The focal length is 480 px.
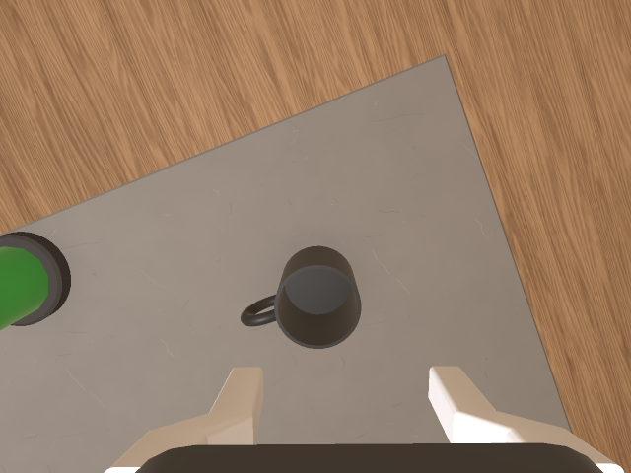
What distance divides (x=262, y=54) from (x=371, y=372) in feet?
2.842

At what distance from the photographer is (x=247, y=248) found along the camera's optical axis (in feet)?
1.544

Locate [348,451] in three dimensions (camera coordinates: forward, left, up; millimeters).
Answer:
(86, -6, -38)

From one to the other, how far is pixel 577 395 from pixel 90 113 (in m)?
1.410

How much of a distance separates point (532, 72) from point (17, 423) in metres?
1.178

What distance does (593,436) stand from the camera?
1.279 m

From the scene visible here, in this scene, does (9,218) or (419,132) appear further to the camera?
(9,218)

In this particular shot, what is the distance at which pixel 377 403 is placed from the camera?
0.496 metres

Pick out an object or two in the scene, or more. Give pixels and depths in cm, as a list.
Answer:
- mug (312, 300): 47.5 cm

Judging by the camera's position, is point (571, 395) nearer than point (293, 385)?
No

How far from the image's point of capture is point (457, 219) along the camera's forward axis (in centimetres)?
46.4

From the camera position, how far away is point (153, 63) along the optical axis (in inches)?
44.54

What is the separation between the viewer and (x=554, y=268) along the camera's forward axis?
1.205m

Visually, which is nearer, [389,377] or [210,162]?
[210,162]

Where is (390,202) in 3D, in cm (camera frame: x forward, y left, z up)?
(46.2, -7.2, 3.2)

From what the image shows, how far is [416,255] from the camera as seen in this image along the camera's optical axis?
47.1cm

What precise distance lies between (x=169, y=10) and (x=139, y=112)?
0.243m

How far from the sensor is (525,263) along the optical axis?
1203 millimetres
